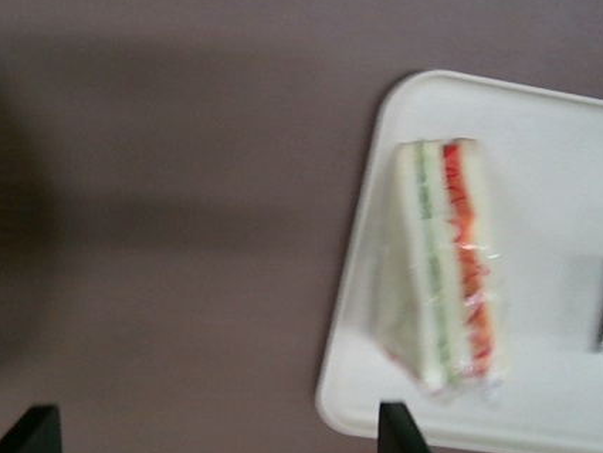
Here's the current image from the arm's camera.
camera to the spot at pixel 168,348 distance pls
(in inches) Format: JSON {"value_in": 15.6}
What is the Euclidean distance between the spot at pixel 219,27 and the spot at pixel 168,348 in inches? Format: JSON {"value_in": 8.8}
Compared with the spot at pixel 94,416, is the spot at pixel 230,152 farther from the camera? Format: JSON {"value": false}
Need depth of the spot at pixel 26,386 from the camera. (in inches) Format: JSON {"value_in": 15.9}
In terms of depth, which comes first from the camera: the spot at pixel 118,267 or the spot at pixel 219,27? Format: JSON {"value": "spot at pixel 219,27"}
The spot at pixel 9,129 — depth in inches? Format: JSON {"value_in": 13.4}
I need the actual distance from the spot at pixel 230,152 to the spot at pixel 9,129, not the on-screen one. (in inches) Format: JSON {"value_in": 5.5}
